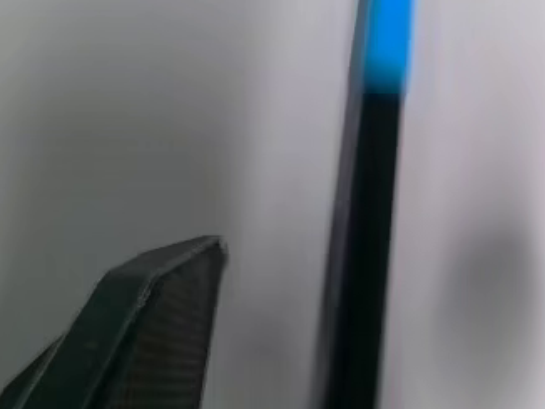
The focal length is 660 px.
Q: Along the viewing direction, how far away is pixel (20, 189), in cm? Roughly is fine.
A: Roughly 13 centimetres
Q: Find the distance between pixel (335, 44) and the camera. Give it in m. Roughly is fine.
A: Roughly 0.15 metres
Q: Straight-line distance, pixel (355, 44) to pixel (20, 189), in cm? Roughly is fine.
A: Roughly 8 centimetres
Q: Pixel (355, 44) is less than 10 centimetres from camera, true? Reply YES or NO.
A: NO
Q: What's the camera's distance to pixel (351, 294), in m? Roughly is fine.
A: Roughly 0.13 metres
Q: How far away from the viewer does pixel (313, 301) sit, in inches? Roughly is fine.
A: Roughly 5 inches
